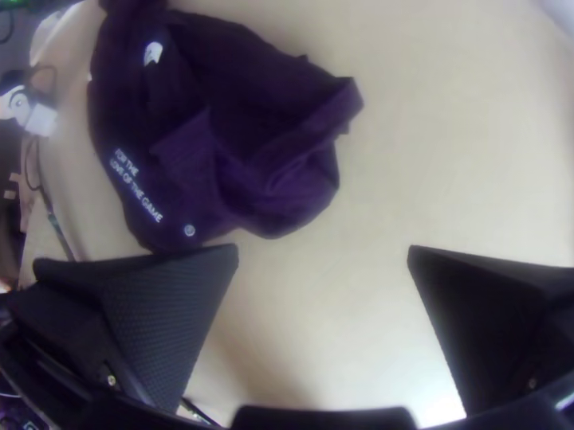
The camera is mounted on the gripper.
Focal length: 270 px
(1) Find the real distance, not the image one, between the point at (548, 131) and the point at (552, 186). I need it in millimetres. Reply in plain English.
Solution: Roughly 67 mm.
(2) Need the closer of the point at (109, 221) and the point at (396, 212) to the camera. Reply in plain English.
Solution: The point at (396, 212) is in front.
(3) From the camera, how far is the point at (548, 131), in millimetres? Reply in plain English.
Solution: 195 mm, roughly.
